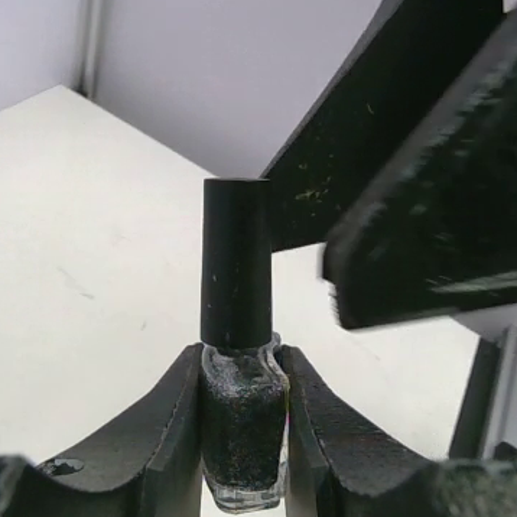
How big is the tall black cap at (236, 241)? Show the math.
Actual size ≈ 3.6 cm
Opposite edges: (236, 179), (236, 348)
Apparent size = 348 − 179 = 169 px
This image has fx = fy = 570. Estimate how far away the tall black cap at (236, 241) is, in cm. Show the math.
Distance = focal length × actual size / apparent size = 570 × 3.6 / 169 = 12.1 cm
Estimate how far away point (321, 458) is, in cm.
7.9
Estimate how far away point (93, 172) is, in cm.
73.0
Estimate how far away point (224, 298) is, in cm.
12.2
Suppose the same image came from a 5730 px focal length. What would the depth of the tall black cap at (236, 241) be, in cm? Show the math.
Distance = focal length × actual size / apparent size = 5730 × 3.6 / 169 = 122.1 cm
